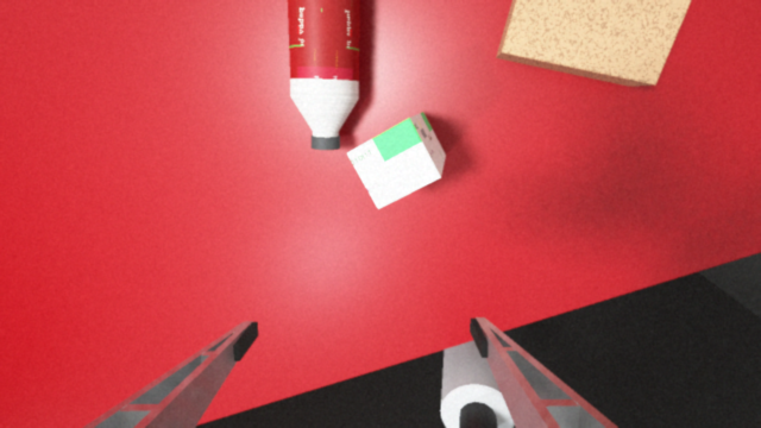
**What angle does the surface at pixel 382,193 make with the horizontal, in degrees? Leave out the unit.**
0

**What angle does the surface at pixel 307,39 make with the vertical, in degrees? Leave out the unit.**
81

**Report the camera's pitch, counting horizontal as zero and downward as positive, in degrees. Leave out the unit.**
70

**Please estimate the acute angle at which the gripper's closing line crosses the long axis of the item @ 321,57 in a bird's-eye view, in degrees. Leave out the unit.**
87

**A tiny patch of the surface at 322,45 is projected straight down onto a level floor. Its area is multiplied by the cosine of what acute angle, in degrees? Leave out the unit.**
16

